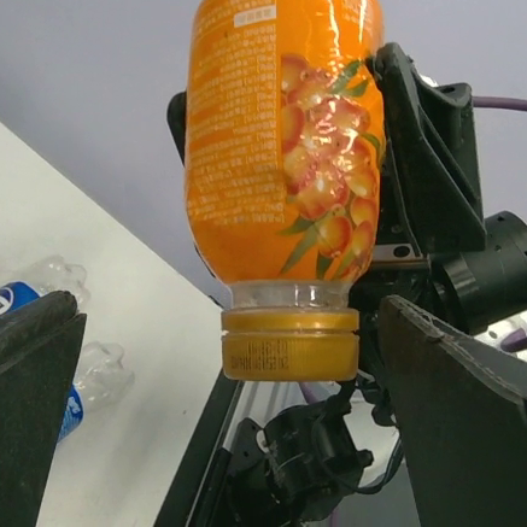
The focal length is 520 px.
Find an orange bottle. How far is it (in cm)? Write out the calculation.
Pixel: (284, 99)
Endpoints: (186, 171), (379, 171)
Span in pixels = 379 − 186 = 193 px
Physical span ≈ 5.6 cm
Depth = focal length × physical span / span in pixels = 520 × 5.6 / 193 = 15.1 cm
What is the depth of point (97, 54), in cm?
68.0
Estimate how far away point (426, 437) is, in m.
0.104
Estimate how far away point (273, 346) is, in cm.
14.3
